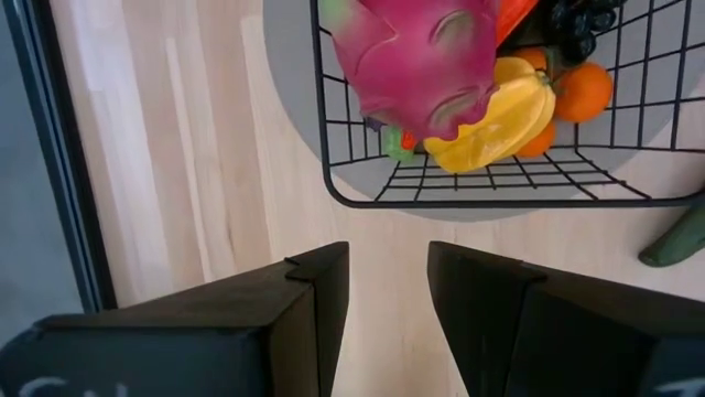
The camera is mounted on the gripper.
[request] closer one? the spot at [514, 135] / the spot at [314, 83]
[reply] The nearer one is the spot at [514, 135].
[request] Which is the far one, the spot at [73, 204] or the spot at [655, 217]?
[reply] The spot at [73, 204] sits farther back.
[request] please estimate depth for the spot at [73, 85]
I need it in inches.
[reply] Its depth is about 17.4 inches.
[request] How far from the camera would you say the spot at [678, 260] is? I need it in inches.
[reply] It's 11.7 inches away.
